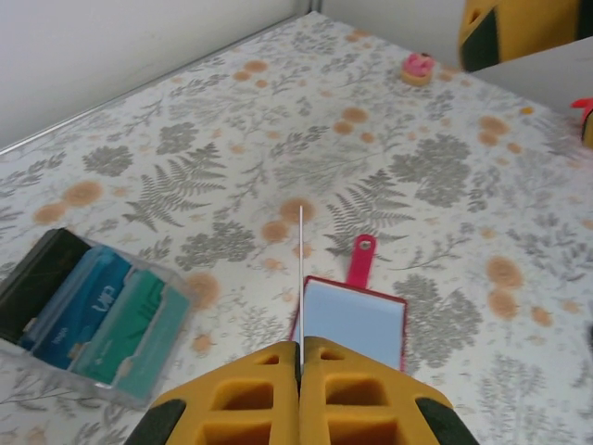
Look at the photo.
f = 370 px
I want to know how far the holder @ (357,320) is from the camera.
Options: 61.9cm | 34.1cm
Answer: 34.1cm
Which of these two is further from the camera: pixel (416,36), pixel (210,25)?
Options: pixel (416,36) | pixel (210,25)
Answer: pixel (416,36)
Compute the depth of pixel (225,406) in camera coordinates.
Options: 4.1cm | 2.3cm | 7.1cm
Answer: 7.1cm
Please tell me the depth of pixel (346,261) as seen from the camera.
Options: 64.7cm | 177.0cm | 39.1cm | 107.0cm
Answer: 39.1cm
what is distance of pixel (382,374) to the camera
Options: 1.8cm | 4.5cm | 7.1cm | 2.9cm
Answer: 7.1cm
